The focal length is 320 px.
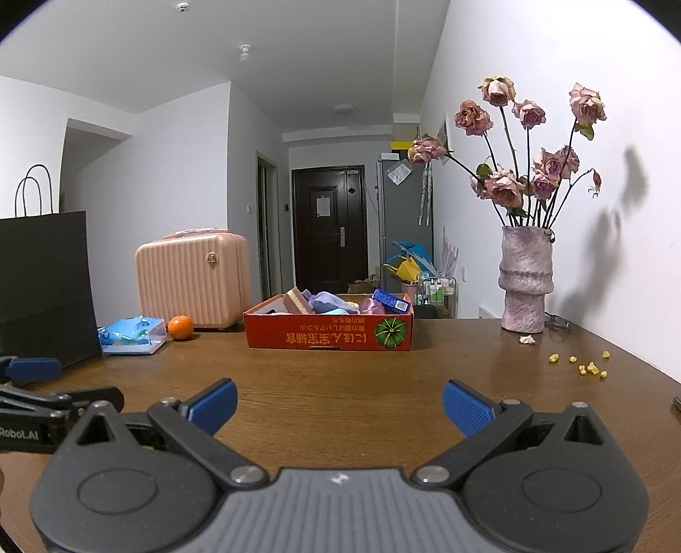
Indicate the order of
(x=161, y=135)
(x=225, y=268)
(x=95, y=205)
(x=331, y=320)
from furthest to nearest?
(x=95, y=205) → (x=161, y=135) → (x=225, y=268) → (x=331, y=320)

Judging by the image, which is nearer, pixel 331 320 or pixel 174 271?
pixel 331 320

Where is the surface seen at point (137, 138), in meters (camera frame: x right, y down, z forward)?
(-2.371, -1.957, 2.721)

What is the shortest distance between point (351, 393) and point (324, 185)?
4890 millimetres

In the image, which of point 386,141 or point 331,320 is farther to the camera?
point 386,141

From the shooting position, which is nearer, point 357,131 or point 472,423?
point 472,423

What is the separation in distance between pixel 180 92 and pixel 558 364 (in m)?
3.822

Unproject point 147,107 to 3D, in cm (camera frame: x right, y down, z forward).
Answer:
(-225.1, -231.7, 260.9)

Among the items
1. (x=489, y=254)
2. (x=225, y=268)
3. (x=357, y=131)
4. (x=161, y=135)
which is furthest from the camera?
(x=357, y=131)

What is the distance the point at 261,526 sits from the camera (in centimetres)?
4.1

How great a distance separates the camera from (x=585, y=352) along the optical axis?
19.16 inches

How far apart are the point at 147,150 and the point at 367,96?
8.684 feet

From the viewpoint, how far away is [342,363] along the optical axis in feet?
1.752

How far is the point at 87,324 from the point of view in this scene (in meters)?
0.538

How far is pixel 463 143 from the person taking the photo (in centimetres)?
170.7

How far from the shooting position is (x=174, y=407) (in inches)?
3.46

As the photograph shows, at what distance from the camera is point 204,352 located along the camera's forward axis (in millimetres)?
597

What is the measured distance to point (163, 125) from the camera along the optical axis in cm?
266.9

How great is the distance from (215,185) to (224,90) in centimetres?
107.2

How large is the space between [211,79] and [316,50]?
3.713 feet

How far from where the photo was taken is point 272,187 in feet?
13.706

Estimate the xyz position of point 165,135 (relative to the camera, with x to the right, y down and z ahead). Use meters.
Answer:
(-1.921, -1.867, 2.692)

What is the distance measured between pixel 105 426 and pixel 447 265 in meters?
2.629
